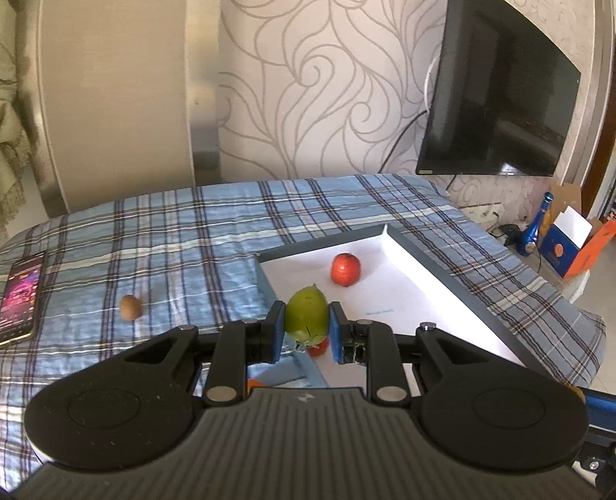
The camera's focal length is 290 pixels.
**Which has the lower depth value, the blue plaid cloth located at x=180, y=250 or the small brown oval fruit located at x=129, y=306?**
the small brown oval fruit

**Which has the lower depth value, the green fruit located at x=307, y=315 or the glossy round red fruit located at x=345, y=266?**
the green fruit

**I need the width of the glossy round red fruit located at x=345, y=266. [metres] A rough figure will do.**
around 0.03 m

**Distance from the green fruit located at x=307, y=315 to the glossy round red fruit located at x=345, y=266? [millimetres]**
around 166 mm

